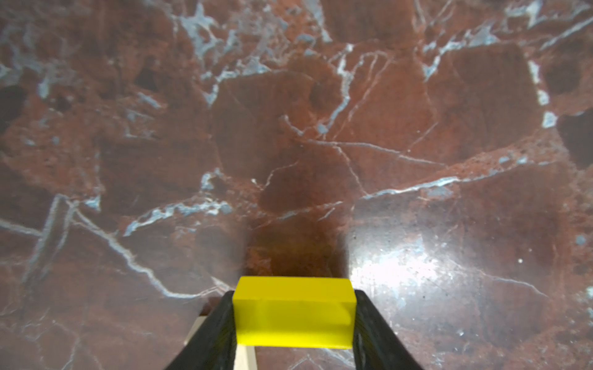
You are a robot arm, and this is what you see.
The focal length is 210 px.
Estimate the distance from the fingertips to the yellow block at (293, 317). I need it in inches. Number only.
0.4
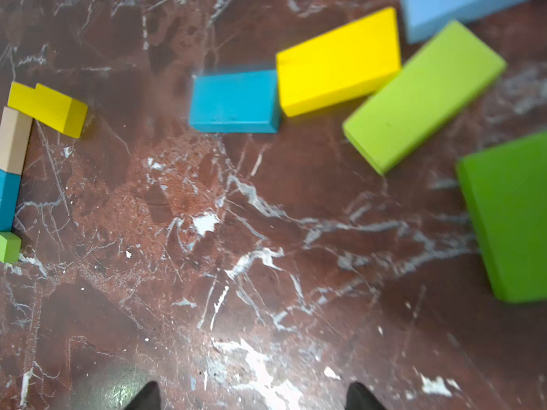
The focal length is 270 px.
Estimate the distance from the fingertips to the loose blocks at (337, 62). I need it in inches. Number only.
6.0
